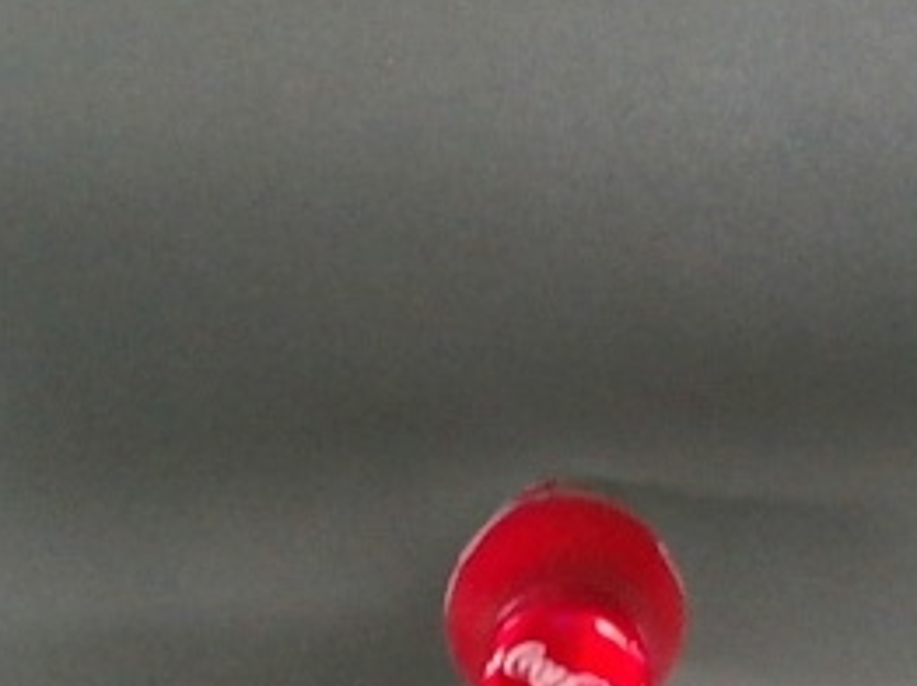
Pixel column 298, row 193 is 0.0 cm above the tabletop.
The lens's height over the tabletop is 39.4 cm.
